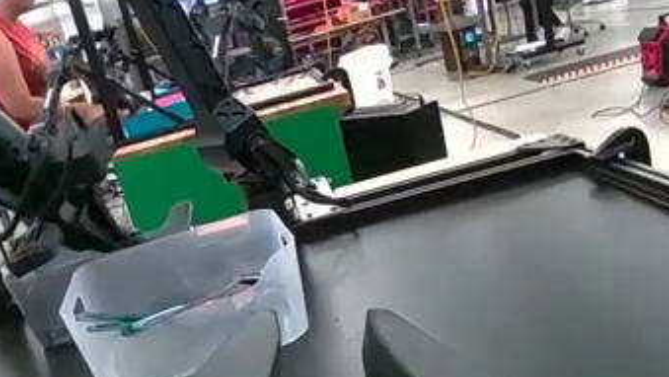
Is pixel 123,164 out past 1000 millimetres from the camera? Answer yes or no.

yes

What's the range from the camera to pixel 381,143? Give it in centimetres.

I'd say 312.8 centimetres.

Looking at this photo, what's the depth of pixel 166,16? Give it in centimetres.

Its depth is about 66.1 centimetres.

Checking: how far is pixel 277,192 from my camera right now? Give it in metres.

0.767 metres from the camera.

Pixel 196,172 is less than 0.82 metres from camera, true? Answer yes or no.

no

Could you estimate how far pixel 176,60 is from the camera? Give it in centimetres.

Estimated at 67.7 centimetres.

